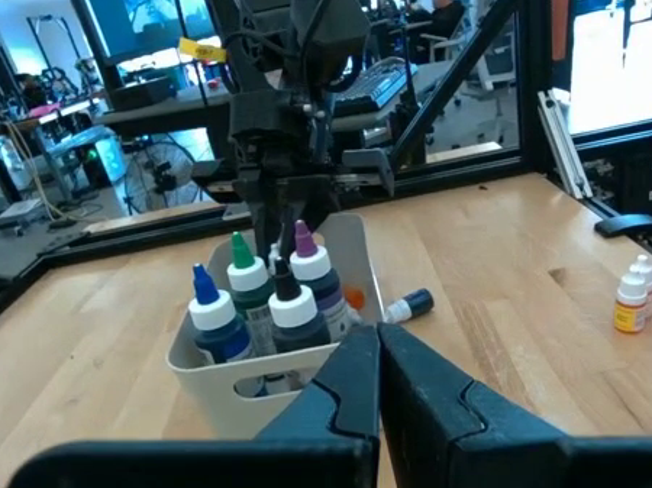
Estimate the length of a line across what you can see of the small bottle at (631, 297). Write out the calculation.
Actual size ≈ 4.8 cm
Endpoints: (629, 332), (633, 266)
Size in the image = √((633 - 629)² + (332 - 266)²) = 66 px
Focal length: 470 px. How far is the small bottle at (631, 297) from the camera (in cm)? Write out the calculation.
Depth = focal length × actual size / size in the image = 470 × 4.8 / 66 = 34.2 cm
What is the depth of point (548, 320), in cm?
36.6
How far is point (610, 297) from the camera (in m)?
0.375
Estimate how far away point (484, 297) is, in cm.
41.1
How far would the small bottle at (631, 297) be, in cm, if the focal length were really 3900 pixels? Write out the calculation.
Depth = focal length × actual size / size in the image = 3900 × 4.8 / 66 = 283.6 cm
